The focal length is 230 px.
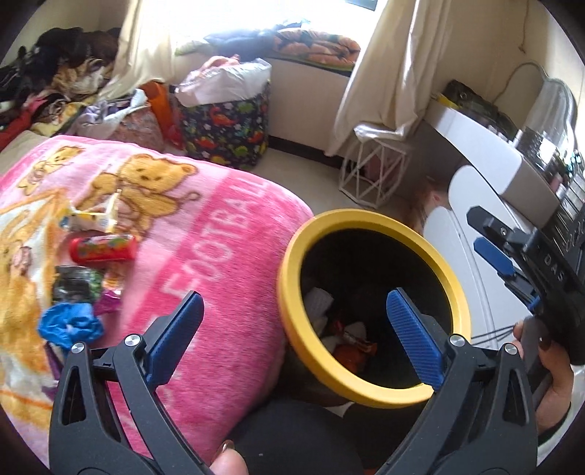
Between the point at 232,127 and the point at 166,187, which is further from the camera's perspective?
the point at 232,127

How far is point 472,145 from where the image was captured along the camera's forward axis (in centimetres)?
56.8

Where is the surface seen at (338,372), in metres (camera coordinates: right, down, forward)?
(0.038, 0.116, 0.157)

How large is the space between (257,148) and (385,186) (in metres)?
0.80

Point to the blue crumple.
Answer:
[70, 325]

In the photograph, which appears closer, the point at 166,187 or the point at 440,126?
the point at 166,187

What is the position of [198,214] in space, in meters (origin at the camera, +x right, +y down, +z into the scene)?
(-0.129, -0.025, 0.291)

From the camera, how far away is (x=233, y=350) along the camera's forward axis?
192 millimetres

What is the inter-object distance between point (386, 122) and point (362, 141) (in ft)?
0.70

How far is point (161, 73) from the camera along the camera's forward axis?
1107 mm

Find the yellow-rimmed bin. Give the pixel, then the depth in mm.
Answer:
(373,303), 395 mm

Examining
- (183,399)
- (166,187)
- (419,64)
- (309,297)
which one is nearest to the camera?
(183,399)

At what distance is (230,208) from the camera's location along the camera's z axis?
308 millimetres

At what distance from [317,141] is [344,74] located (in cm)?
50.2

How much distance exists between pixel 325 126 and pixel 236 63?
0.69m

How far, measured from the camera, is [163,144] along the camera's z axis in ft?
4.23

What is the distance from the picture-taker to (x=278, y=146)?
1500 mm

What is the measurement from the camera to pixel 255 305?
233 mm

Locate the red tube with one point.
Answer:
(104, 249)

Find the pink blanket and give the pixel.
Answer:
(227,234)

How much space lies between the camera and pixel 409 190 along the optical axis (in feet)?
4.45
